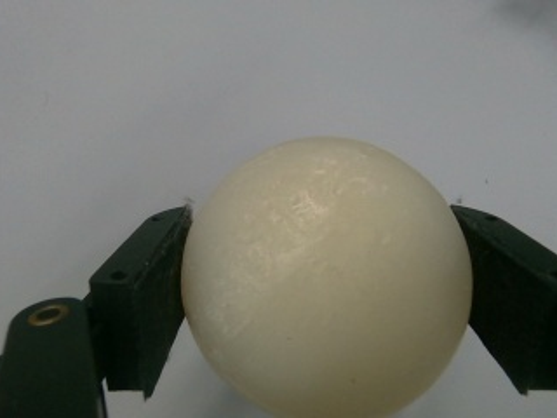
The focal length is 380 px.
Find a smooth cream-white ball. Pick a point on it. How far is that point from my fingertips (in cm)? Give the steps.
Where the fingertips would meet: pixel (312, 234), depth ≈ 11.4 cm
Smooth cream-white ball: pixel (328, 276), depth ≈ 7.1 cm
Ahead = object depth - fingertip depth = 7.1 - 11.4 = -4.3 cm
Right of the fingertips ≈ -0.1 cm
Down from the fingertips ≈ 0.5 cm
Straight-line distance = √(ahead² + right² + down²) = √((-4.3)² + (-0.1)² + 0.5²) = 4.3 cm
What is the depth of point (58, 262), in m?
0.158
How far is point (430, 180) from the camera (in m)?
0.176
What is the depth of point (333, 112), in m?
0.190
